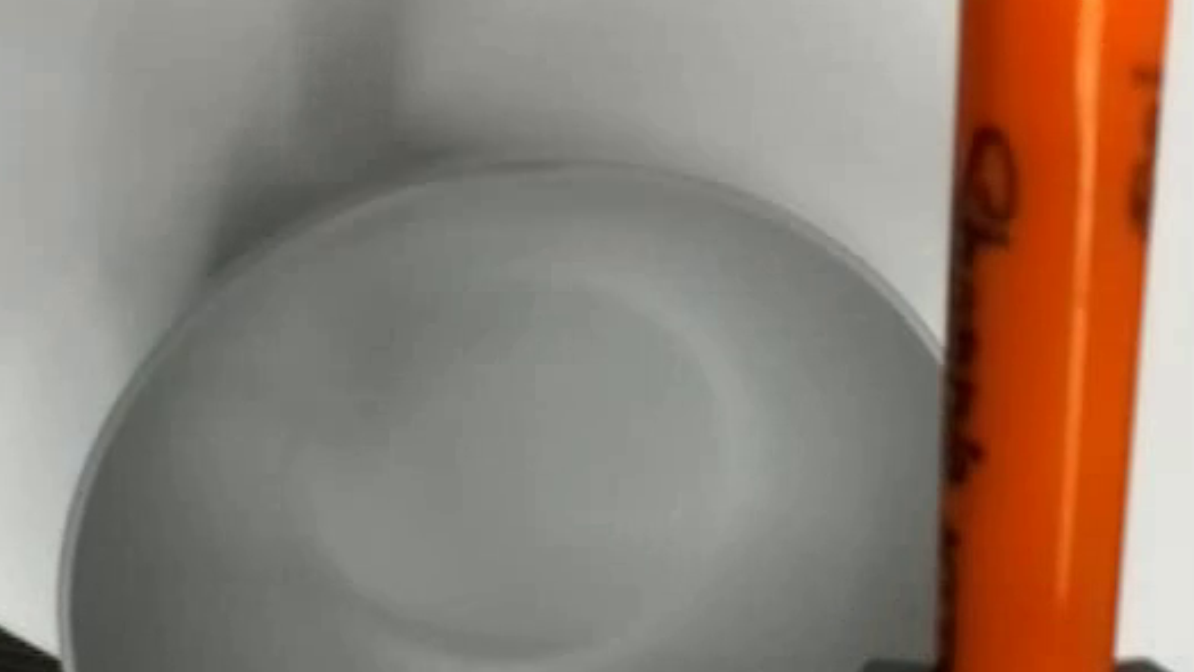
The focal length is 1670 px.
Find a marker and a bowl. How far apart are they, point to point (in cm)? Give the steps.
Marker: at (1051, 361), depth ≈ 14.3 cm
Bowl: at (502, 500), depth ≈ 36.6 cm
Offset in the image plane ≈ 7.3 cm
Depth offset = 36.6 − 14.3 = 22.3 cm
Distance = √(offset in the image plane² + depth offset²) = √(7.3² + 22.3²) = 23.5 cm
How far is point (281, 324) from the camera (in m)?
0.32
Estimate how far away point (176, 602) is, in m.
0.31
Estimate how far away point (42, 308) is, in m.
0.32
